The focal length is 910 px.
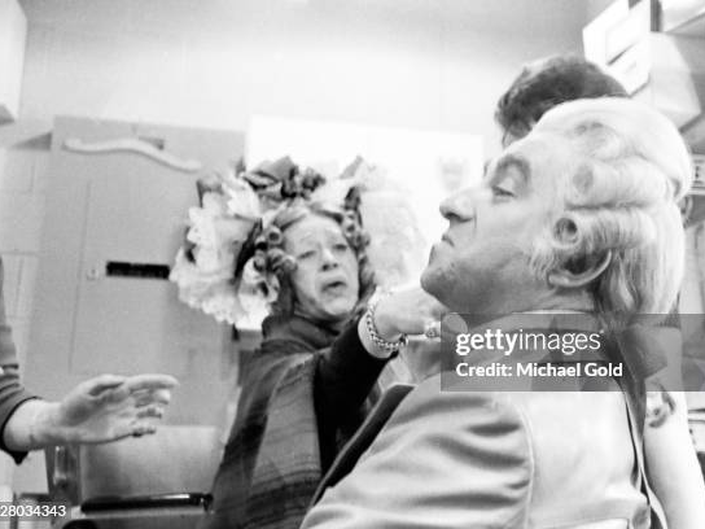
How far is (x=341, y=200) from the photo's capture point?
4.84ft

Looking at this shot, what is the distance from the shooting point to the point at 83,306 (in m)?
2.25

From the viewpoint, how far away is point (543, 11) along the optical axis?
2.29 m

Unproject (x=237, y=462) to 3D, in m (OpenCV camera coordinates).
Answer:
(-0.16, 0.27, 1.25)

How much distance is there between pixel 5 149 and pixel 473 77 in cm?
130

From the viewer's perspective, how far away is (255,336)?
7.49ft

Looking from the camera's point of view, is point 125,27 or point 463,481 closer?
point 463,481

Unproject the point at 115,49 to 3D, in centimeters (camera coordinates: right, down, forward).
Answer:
(-64, -58, 246)

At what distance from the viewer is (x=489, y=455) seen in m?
0.58

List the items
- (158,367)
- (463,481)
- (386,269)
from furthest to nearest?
(158,367) → (386,269) → (463,481)

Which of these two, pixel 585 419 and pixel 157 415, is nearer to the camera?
pixel 585 419

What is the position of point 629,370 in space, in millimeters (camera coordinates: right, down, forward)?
(212, 81, 690)

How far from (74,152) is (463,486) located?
198cm

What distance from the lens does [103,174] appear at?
91.6 inches

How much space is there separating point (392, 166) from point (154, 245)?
2.10 ft

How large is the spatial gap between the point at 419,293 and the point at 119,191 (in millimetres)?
1566

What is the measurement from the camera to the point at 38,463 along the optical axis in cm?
200

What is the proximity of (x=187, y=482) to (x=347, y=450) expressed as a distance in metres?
0.92

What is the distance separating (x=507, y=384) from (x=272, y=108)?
1999 millimetres

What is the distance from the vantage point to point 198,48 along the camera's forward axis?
2.51 meters

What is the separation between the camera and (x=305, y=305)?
1.39 meters

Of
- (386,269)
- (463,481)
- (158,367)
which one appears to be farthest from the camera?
(158,367)

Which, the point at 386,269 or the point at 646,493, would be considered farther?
the point at 386,269
